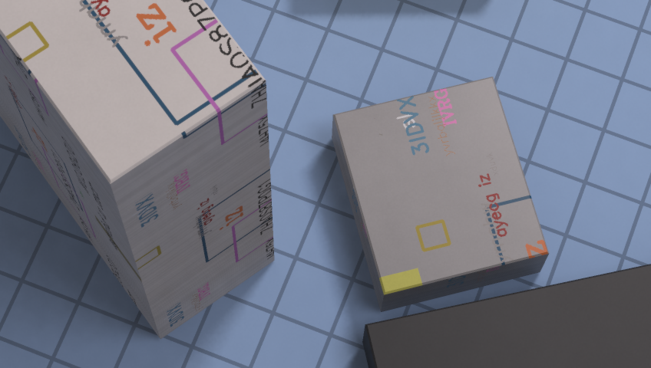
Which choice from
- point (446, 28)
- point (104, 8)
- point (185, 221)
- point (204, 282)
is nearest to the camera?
point (104, 8)

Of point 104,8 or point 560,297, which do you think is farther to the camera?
point 560,297

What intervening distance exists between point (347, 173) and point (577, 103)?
4.60 inches

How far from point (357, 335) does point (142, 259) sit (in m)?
0.145

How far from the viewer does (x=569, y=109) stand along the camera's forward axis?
0.775 metres

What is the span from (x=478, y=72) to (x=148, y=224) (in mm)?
237

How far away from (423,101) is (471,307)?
0.096 meters

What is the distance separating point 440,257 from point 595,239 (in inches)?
3.17

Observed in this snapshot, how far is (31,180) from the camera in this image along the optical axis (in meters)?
0.760

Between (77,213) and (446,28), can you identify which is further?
(446,28)

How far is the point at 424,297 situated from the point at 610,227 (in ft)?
0.301

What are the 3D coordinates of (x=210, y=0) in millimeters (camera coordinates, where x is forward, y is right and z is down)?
(791, -54, -86)

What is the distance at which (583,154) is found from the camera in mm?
768

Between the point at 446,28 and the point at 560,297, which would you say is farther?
the point at 446,28

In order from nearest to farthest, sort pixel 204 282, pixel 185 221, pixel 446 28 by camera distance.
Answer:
pixel 185 221 < pixel 204 282 < pixel 446 28

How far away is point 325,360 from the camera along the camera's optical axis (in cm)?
73.5

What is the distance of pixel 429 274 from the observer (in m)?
0.717

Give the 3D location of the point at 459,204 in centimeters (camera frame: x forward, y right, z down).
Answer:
(72.7, 5.8, 0.9)

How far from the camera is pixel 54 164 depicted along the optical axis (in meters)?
0.675

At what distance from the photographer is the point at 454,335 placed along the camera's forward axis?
2.318 feet

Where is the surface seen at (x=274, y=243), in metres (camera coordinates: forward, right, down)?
(0.752, -0.023, 0.027)

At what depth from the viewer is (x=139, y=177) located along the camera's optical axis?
55.1 centimetres

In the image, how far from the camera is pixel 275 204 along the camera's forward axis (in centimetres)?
75.8
